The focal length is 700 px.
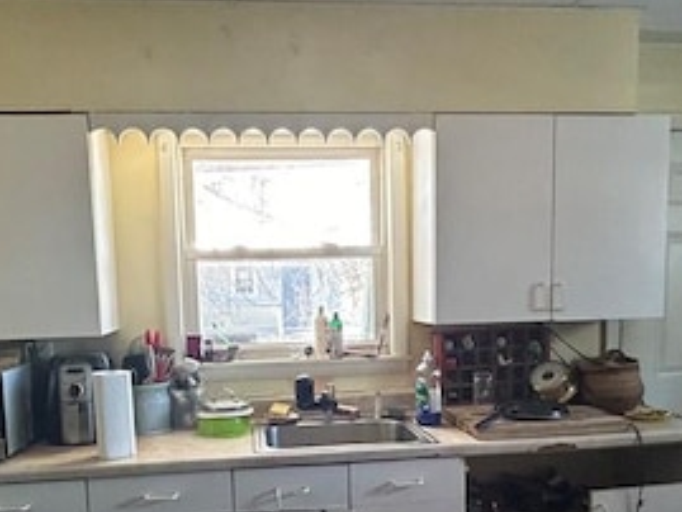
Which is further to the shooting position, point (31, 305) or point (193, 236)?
point (193, 236)

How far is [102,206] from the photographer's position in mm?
2656

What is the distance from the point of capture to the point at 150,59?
2.60m

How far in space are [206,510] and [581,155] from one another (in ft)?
6.31

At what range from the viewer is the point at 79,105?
2537 millimetres

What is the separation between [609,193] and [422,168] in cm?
73

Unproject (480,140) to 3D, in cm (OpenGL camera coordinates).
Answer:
(52, 41, -276)

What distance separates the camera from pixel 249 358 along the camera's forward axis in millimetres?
2950

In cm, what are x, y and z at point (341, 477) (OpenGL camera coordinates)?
(0, -77, -232)

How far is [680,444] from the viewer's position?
8.79ft

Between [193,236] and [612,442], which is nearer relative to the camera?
[612,442]

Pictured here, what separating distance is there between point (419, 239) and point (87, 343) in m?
1.41

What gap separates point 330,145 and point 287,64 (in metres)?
0.46

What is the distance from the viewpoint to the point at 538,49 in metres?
2.85

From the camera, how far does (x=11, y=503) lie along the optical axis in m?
2.13

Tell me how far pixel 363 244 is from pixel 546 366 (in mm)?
923

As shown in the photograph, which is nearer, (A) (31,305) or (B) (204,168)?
(A) (31,305)

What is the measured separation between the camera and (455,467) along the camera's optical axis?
7.86ft

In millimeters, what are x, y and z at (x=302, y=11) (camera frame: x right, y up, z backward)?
(-146, 859, -2707)

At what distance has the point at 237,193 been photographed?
9.88 feet

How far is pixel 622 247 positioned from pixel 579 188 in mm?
288
